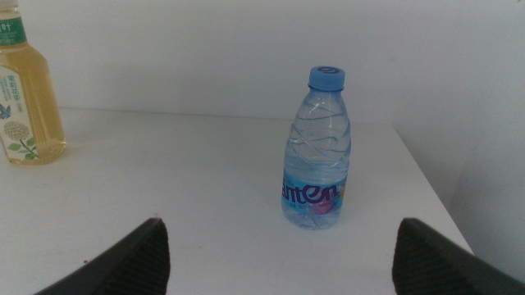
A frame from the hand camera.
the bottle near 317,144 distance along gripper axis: 9.0in
